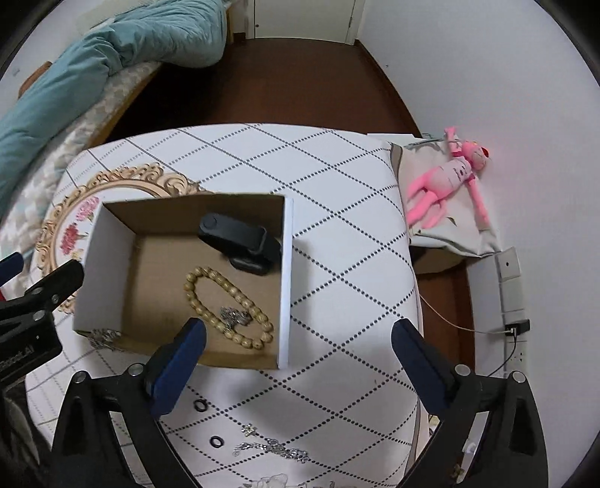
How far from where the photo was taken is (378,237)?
238 mm

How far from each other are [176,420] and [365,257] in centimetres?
25.6

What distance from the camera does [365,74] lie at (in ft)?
3.730

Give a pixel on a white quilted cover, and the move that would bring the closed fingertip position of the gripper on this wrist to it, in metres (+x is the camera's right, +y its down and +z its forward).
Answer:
(337, 187), offset (0.044, -0.114, 0.127)

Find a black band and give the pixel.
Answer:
[240,240]

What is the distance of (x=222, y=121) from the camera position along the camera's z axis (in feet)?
2.861

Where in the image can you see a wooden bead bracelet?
(210, 296)

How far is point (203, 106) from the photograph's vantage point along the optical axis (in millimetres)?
906

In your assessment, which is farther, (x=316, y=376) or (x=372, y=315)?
(x=372, y=315)

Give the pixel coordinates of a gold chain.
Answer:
(102, 338)

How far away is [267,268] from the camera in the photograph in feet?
0.687

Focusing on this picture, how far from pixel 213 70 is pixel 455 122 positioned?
1375 mm

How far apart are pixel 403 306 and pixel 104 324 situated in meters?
0.296

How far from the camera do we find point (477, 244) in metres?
0.535

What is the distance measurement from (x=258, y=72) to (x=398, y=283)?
141.8 cm

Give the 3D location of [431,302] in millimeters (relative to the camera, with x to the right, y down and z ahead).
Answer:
(441, 158, 667)

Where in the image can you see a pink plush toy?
(446,180)

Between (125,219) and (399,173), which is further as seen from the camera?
(399,173)

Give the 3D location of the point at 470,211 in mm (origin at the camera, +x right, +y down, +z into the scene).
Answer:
(525, -132, 555)

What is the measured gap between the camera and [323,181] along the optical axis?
257 mm

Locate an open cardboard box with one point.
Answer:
[285,270]

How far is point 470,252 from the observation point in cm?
52.3
